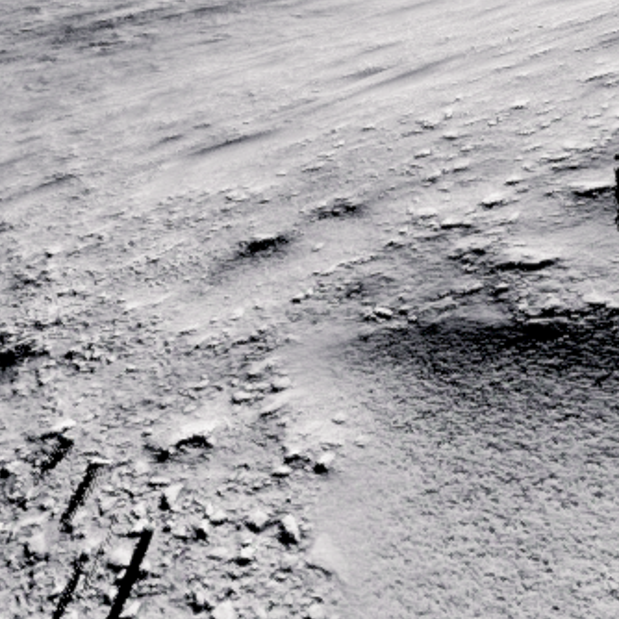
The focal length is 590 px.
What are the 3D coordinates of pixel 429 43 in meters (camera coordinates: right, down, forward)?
(1.29, -2.91, 6.24)

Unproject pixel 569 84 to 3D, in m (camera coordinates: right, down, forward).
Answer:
(1.24, -1.09, 2.83)

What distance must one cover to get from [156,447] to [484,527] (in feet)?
3.08

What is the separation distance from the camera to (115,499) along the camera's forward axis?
1621mm

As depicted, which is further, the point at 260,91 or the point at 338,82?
the point at 260,91

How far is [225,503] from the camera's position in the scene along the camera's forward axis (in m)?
1.47

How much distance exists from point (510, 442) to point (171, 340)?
131 cm

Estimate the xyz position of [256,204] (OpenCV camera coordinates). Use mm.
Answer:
(-288, -570, 3109)

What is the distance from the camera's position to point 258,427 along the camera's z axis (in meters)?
1.65

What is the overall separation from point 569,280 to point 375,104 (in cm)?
281

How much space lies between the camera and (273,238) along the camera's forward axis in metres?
2.65

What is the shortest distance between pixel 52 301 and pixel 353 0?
12.8m

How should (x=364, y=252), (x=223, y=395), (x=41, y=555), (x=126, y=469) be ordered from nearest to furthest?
(x=41, y=555)
(x=126, y=469)
(x=223, y=395)
(x=364, y=252)

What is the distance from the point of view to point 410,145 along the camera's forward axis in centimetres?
297

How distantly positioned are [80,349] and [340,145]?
1.87 metres

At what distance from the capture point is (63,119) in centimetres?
939

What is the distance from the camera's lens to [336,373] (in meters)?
1.71

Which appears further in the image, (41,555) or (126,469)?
(126,469)

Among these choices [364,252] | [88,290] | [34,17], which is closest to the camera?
[364,252]

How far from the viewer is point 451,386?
4.95 ft

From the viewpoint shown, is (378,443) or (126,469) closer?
(378,443)

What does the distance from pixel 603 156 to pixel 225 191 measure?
2088mm

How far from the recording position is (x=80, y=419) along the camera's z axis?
6.58 feet
